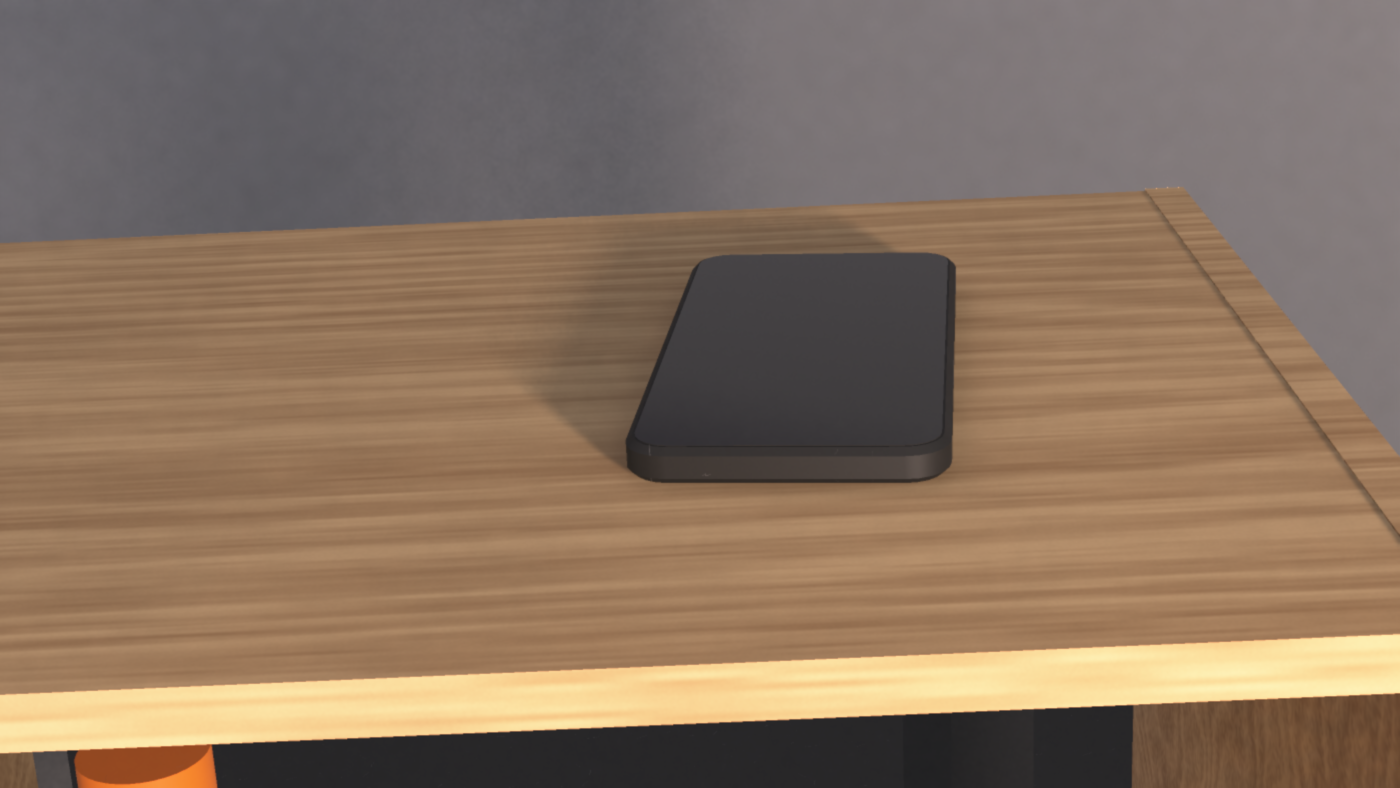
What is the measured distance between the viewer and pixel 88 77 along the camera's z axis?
422.6 centimetres

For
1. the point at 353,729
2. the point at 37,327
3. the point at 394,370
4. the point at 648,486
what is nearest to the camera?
the point at 353,729

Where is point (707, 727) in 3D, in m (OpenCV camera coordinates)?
(0.010, 0.461, 3.125)

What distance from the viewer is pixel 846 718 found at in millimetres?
3131

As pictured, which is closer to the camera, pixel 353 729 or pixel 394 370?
pixel 353 729

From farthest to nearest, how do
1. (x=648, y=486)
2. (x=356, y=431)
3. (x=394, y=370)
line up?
(x=394, y=370), (x=356, y=431), (x=648, y=486)

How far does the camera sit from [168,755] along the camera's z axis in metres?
0.504

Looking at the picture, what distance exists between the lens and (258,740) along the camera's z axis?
39.4 cm

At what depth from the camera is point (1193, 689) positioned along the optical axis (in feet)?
1.283

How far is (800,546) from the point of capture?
43.4cm

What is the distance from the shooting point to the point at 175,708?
15.42 inches

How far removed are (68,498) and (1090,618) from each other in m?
0.216

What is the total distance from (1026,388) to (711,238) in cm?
15.1

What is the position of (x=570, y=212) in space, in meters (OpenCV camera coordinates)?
(-0.211, -0.296, 3.686)

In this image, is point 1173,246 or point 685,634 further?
point 1173,246

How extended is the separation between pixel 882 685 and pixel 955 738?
129.0cm

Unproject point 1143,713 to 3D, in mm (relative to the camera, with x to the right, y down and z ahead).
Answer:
(138, 100, 705)

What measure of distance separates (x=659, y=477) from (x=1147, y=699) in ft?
0.390

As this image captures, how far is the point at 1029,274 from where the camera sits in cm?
59.2

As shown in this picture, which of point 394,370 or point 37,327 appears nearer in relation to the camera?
point 394,370

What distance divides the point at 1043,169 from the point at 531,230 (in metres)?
2.603

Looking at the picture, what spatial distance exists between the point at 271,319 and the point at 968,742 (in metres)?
1.156

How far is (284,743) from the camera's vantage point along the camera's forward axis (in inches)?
123.54
